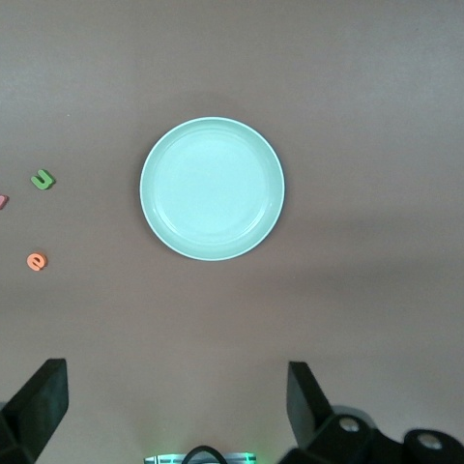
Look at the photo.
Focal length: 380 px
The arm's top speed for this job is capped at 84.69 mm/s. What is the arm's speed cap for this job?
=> The arm's speed is capped at 84.69 mm/s.
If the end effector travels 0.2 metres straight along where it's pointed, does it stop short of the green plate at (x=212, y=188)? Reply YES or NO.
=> YES
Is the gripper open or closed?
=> It's open
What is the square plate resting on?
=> The plate is round, and it's on a plain grey-brown surface
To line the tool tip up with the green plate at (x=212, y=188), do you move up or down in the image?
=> up
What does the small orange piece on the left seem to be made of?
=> Plastic or foam
